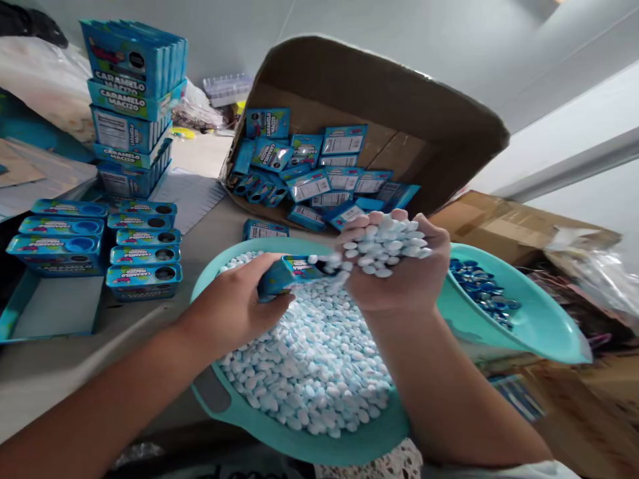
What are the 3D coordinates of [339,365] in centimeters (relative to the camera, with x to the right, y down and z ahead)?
(2.0, 20.2, 28.2)

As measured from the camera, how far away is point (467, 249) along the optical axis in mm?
719

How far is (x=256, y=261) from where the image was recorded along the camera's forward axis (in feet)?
0.653

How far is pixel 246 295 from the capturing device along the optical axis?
173 millimetres

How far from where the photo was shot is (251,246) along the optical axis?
30.2 centimetres

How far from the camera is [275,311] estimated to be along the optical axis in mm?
199

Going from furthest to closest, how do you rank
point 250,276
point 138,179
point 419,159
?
point 419,159, point 138,179, point 250,276

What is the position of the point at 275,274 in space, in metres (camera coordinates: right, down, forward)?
(-0.040, 0.045, 0.201)

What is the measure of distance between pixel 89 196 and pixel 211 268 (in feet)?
0.997

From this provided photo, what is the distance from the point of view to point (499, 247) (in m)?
1.461

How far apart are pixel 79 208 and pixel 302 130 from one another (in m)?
0.532

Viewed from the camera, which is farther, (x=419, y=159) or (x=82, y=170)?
(x=419, y=159)

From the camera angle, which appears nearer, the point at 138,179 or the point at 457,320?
the point at 138,179

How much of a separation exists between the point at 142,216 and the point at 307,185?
0.386 metres

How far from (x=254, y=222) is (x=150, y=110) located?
295mm

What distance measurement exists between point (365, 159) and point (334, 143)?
0.417 ft

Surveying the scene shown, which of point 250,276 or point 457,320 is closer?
point 250,276

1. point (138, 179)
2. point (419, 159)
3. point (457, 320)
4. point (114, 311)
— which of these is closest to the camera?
point (114, 311)

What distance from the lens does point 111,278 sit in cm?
16.7

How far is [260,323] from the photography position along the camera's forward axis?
176 millimetres

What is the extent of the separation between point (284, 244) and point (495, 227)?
55.57 inches

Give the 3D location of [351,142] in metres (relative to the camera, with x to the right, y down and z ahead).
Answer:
(0.067, -0.312, 0.579)

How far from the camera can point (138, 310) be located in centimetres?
23.1
